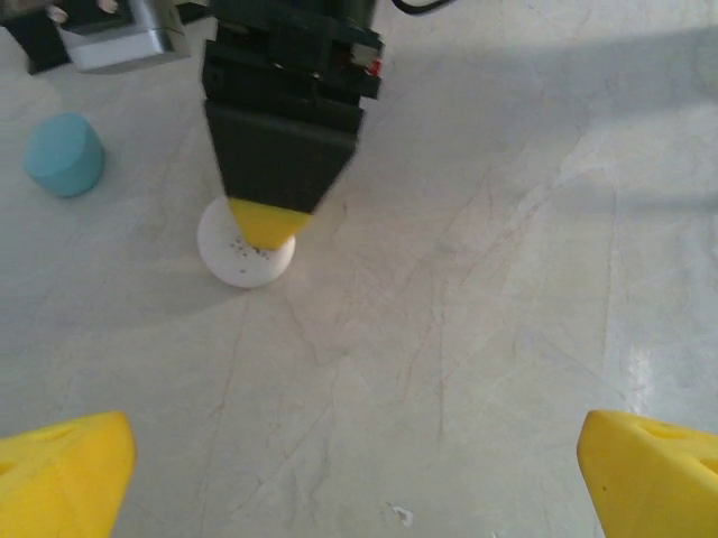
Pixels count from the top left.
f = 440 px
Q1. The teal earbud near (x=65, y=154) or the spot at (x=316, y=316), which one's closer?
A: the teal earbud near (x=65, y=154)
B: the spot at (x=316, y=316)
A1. B

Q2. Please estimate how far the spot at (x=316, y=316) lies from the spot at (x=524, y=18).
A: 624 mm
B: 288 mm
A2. B

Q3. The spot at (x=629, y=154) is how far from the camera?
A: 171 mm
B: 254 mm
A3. B

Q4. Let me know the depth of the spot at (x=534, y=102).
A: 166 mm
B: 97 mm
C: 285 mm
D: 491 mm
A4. C

